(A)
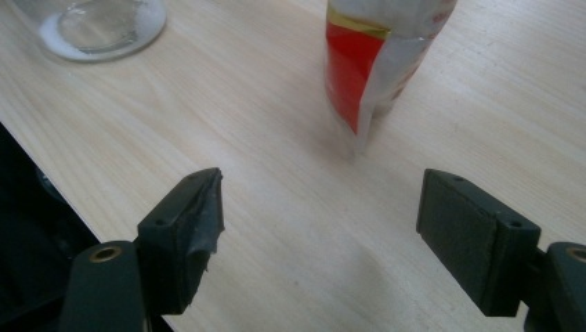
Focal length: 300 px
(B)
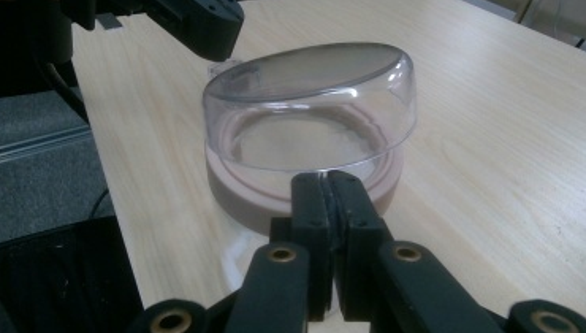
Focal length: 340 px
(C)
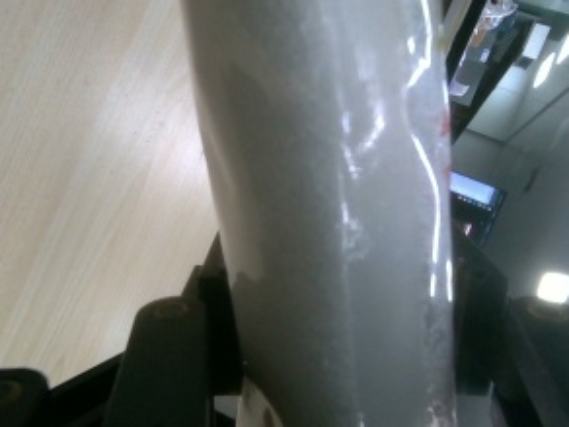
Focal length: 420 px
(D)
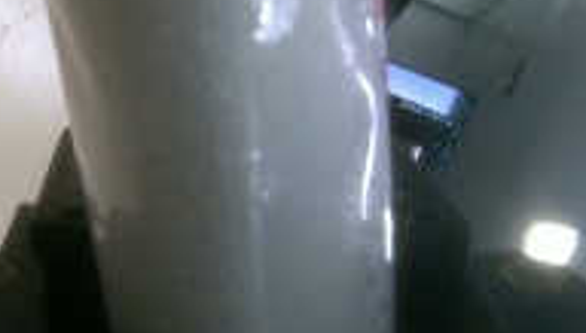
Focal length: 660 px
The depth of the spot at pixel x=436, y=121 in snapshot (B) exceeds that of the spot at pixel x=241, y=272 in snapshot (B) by 122mm.
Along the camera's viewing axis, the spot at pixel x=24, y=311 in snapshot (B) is 273mm out.
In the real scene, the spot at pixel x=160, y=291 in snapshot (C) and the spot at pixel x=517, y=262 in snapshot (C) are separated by 3707mm, point to point.
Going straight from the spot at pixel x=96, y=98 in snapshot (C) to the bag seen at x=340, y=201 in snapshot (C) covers 200mm.
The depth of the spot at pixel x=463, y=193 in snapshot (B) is 253mm.
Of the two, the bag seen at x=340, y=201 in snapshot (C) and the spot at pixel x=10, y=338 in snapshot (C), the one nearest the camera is the bag seen at x=340, y=201 in snapshot (C).
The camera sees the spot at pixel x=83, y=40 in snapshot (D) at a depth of 63mm.
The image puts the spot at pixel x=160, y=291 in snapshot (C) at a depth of 393mm.
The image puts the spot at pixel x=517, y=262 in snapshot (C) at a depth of 3463mm.
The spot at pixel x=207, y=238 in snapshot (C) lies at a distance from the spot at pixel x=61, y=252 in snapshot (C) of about 207mm.
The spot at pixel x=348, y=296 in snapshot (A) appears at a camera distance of 122mm.
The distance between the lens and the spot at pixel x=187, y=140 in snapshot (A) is 158mm.
